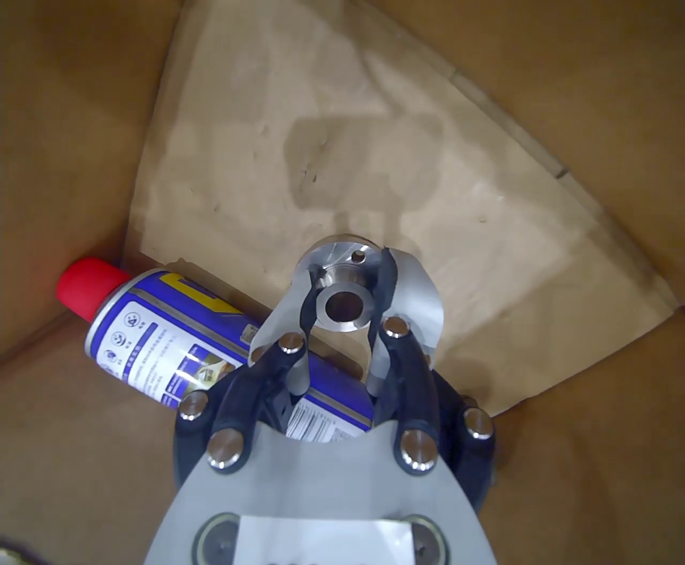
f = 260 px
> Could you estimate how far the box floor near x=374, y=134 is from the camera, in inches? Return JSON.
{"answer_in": 4.4}
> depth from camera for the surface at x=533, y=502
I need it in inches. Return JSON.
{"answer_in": 5.1}
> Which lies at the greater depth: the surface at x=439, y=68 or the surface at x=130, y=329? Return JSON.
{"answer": "surface at x=130, y=329"}
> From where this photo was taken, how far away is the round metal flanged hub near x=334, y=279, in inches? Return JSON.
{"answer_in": 4.9}
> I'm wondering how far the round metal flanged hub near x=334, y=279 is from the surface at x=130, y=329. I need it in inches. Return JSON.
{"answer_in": 4.0}
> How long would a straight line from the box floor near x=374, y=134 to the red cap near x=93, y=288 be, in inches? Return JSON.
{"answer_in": 6.6}
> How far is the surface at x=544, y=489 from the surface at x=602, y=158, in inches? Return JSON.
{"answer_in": 6.7}
